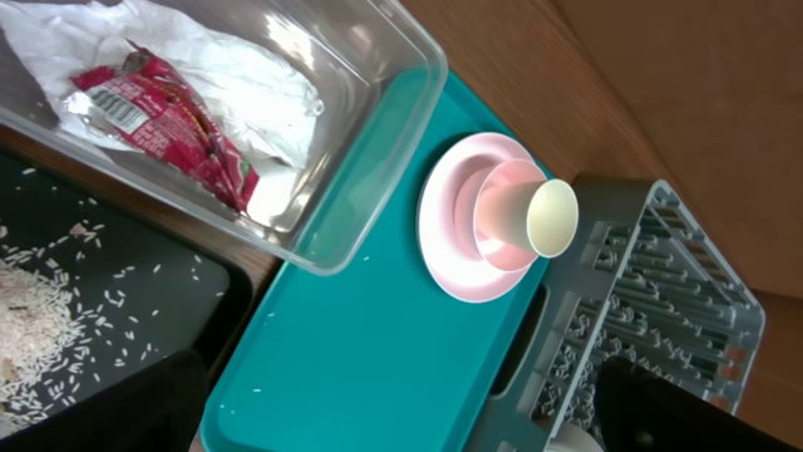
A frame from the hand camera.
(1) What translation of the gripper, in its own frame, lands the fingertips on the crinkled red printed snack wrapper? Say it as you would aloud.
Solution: Left fifteen centimetres; up three centimetres; forward eighteen centimetres.
